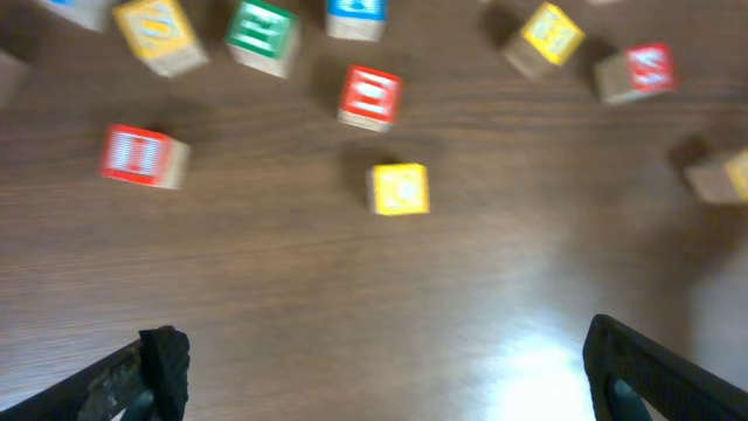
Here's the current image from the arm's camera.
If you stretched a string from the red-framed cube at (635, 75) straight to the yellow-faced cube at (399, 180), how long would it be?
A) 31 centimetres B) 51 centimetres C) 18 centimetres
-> C)
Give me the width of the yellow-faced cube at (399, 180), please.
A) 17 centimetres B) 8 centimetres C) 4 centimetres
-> C)
